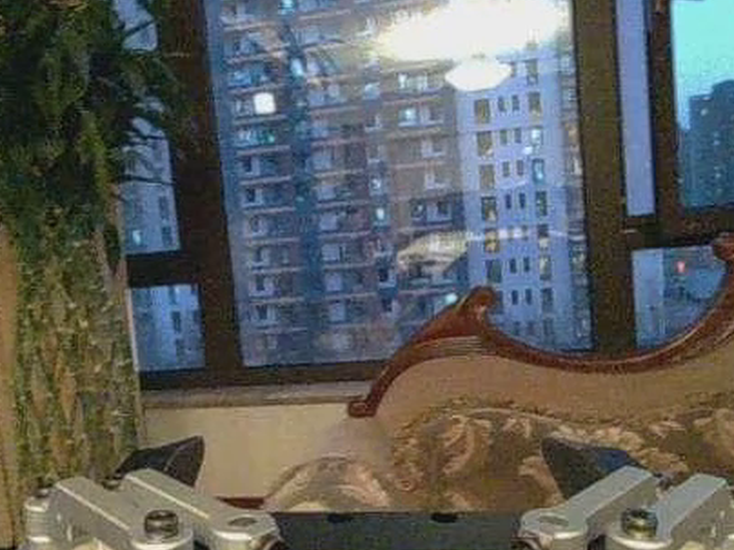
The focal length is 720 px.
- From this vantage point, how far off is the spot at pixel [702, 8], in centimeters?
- 218.3 centimeters
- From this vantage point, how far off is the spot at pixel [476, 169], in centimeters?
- 239.7 centimeters
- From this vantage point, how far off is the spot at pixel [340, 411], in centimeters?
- 244.5 centimeters
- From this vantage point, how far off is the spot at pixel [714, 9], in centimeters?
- 218.2 centimeters
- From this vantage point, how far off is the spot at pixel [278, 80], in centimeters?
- 243.7 centimeters
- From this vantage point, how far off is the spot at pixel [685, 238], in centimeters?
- 227.4 centimeters
